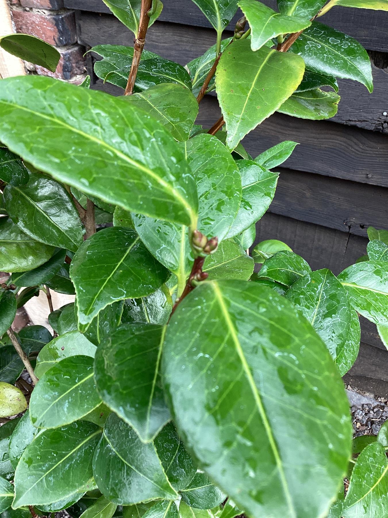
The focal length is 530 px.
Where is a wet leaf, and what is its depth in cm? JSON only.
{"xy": [128, 467], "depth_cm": 40.1}
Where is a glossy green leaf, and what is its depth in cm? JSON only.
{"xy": [140, 380], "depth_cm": 32.9}
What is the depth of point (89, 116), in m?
0.314
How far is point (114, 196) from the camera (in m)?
0.298
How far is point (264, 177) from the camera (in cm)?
47.0
